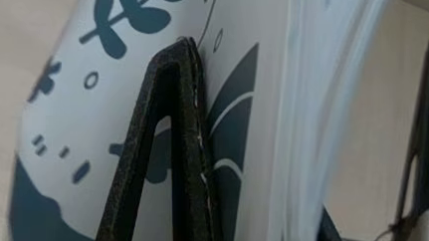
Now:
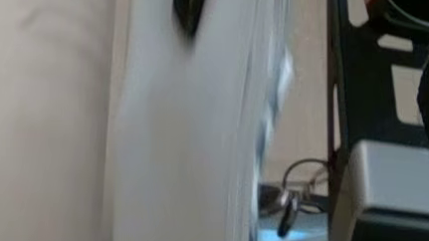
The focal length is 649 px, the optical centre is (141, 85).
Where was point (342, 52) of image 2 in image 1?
[428, 128]
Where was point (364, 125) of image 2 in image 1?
out of view
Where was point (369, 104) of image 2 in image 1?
out of view
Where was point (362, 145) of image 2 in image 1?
out of view
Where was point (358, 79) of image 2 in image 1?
out of view
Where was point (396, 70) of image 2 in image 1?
out of view
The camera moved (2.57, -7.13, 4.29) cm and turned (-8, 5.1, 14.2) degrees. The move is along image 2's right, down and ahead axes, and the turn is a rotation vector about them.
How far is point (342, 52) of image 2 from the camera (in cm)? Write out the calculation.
Match in image 1: (428, 128)
Lens distortion: small
Without the rotation = (428, 128) rotated by (8, -5.1, -14.2) degrees = (354, -25)
Shift in y = -25 − 52 = -77 px
Pixels from centre = -25 − 85 = -110 px
Depth = (focal length × move down − pixels from centre × move ahead) ÷ shift = (649 × (-7.13) − (-110) × 4.29) ÷ (-77) = (-4627.37 − (-471.9)) ÷ (-77) = -4155.47 ÷ (-77) = 54.0 cm
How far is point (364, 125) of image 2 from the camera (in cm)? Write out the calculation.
Match in image 1: out of view, so can't triangulate
Depth by eye ≈ 50.5 cm
